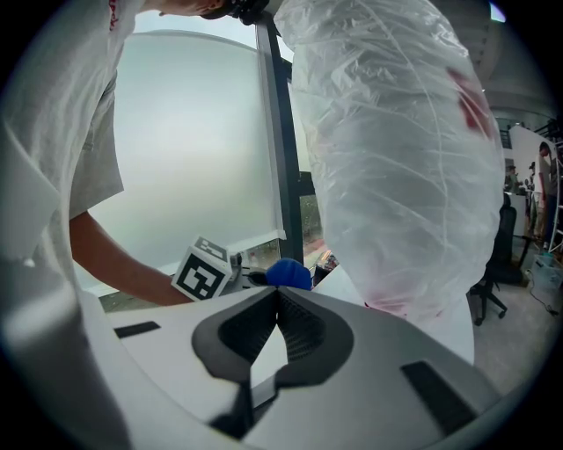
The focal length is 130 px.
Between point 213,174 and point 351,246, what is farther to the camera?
point 213,174

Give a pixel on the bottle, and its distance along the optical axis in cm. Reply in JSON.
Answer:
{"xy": [396, 150], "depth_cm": 6.1}

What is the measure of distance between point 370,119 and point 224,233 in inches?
24.17

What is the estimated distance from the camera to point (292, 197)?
25.35 inches

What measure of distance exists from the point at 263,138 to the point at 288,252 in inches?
25.00

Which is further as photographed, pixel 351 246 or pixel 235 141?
pixel 235 141

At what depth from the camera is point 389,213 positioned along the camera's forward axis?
7.0 cm

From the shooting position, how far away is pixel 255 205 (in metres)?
0.66

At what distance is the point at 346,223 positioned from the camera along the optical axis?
9.3 cm

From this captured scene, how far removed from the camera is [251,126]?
0.59 m

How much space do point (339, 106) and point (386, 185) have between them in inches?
3.01

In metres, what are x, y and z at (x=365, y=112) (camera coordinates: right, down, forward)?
(0.061, -0.080, 0.069)

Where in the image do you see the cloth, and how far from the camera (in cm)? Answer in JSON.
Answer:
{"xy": [289, 275], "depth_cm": 22.5}

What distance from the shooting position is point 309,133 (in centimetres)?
11.4

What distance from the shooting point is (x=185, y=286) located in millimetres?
143

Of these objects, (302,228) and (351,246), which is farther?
(302,228)

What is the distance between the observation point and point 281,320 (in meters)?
0.10

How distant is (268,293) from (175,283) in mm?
145

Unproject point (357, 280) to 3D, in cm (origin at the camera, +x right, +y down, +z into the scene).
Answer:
(6.2, 4.8, 9.5)
